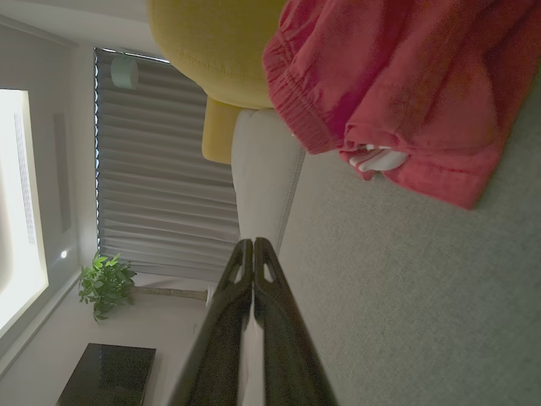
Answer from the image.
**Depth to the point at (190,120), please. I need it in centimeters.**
367.8 cm

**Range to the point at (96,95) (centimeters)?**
340.6 cm

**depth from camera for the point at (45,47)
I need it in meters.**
2.782 m

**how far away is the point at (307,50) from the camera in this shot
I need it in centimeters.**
13.8 cm

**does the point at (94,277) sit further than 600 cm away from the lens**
no

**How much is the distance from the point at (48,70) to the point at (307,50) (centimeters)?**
392.9 cm

